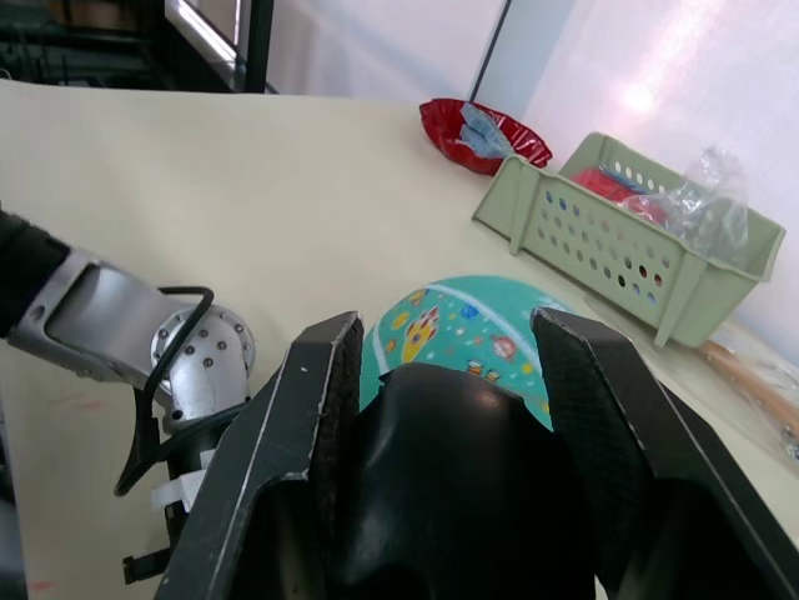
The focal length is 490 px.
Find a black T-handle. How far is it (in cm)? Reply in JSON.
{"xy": [461, 486], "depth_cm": 6.7}
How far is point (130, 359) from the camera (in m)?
0.27
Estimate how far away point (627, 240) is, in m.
0.54
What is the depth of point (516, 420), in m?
0.08
